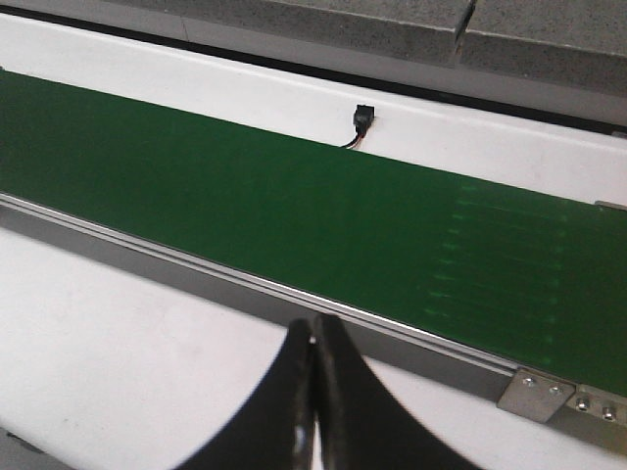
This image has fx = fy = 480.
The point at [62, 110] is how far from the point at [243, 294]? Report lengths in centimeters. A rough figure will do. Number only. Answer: 29
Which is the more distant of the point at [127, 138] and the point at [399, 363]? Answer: point at [127, 138]
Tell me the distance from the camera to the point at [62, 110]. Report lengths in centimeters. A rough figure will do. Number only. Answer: 50
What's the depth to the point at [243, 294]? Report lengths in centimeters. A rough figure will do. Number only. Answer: 38
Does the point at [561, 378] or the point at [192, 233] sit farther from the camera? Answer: point at [192, 233]
